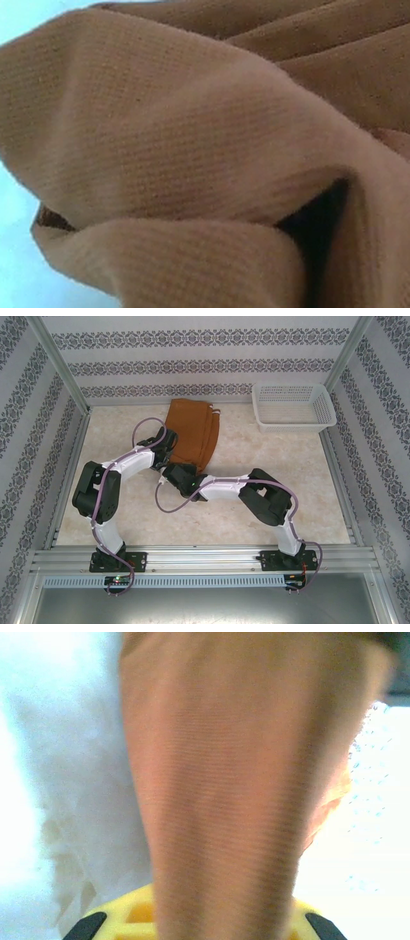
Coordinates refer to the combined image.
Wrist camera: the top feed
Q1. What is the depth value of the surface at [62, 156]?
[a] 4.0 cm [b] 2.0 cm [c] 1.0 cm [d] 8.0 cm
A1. d

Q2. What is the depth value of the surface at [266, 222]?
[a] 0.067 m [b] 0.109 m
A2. a

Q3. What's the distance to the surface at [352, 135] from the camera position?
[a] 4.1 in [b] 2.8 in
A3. b

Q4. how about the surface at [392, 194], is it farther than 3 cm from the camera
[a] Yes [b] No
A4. a

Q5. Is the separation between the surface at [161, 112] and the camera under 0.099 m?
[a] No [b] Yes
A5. b

